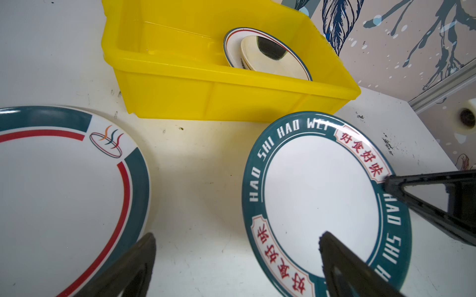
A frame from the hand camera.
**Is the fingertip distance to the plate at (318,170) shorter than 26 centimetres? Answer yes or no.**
yes

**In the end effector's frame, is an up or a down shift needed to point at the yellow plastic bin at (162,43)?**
up

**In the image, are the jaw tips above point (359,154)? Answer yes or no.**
no

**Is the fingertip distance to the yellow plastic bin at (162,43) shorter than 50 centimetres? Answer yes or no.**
yes

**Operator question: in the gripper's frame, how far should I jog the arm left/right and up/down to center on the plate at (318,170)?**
right 9.4 centimetres and down 2.1 centimetres

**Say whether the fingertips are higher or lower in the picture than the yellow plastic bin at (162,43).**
lower

